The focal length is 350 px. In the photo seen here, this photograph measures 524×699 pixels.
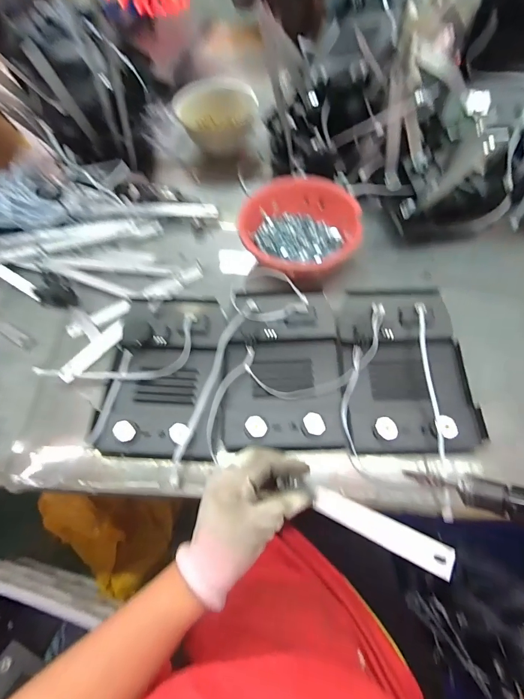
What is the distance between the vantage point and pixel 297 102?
616 millimetres

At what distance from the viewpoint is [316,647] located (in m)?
0.357

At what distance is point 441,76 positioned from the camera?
0.386m

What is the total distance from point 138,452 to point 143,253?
34.2 cm

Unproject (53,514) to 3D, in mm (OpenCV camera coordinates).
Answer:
(-583, 461, 972)

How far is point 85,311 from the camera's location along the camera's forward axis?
53.9 cm

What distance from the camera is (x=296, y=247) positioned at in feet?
1.775

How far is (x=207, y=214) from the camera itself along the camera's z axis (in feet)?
2.007

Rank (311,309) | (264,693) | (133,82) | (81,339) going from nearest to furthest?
(264,693)
(311,309)
(81,339)
(133,82)

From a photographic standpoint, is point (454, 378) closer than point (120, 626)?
No

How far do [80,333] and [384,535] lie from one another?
486 mm

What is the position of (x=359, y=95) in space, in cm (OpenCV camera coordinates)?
(16.2, -42.2, 57.7)

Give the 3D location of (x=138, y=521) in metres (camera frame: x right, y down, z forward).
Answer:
(-0.372, 0.519, 1.048)

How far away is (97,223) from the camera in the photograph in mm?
613

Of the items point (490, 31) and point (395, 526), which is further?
point (490, 31)

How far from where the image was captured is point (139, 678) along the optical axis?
0.267 m

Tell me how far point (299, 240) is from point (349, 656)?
1.720 feet

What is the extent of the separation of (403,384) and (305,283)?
19.9 cm

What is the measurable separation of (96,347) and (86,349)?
1.8 cm

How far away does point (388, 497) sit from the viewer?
0.393 meters

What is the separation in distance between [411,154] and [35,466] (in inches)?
28.43

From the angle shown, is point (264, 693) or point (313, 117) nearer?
point (264, 693)

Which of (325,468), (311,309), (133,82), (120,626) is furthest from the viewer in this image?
(133,82)
